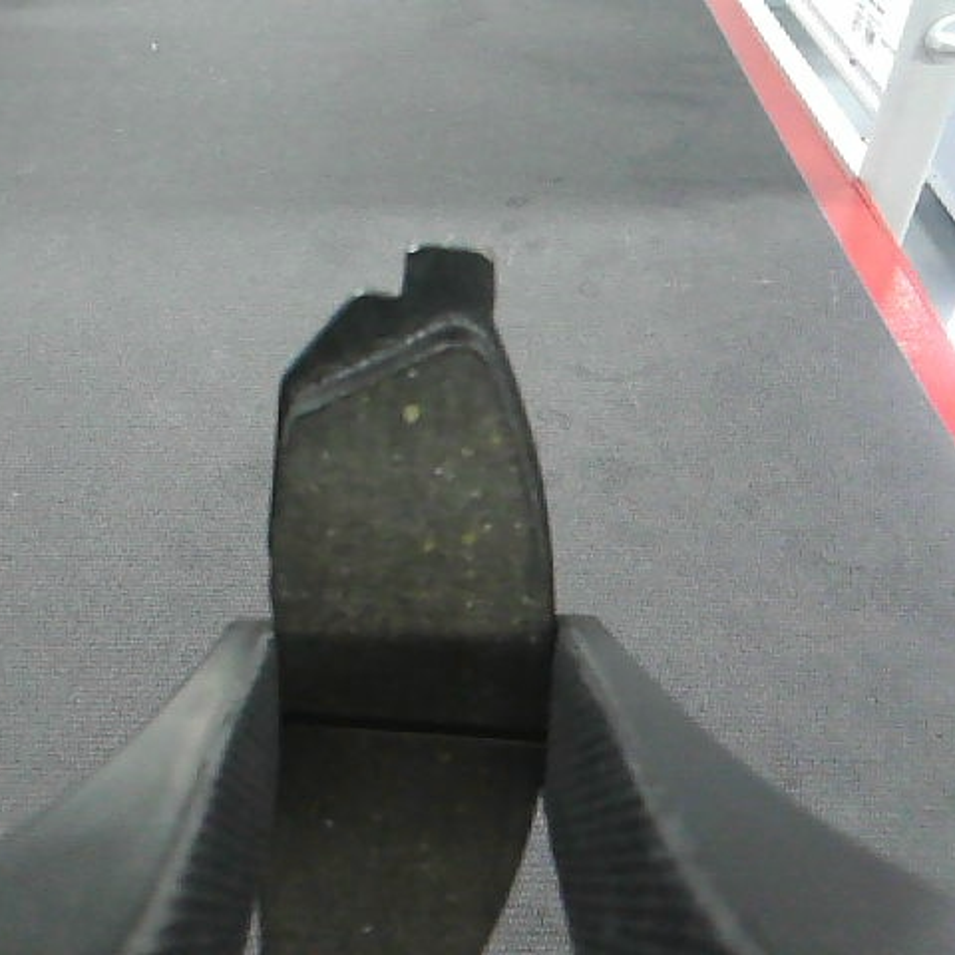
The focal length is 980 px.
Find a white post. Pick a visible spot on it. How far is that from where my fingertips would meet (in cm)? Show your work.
Where the fingertips would meet: at (410, 688), depth: about 12.0 cm
White post: at (916, 118), depth: about 58.0 cm
Forward = object depth - fingertip depth = 58.0 - 12.0 = 46.0 cm
Right of the fingertips: about 29.7 cm
Down from the fingertips: about -22.1 cm
Straight-line distance = sqrt(forward^2 + right^2 + down^2) = sqrt(46.0^2 + 29.7^2 + (-22.1)^2) = 59.0 cm
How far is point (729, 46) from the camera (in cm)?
77.0
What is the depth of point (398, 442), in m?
0.116
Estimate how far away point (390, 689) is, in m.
0.118
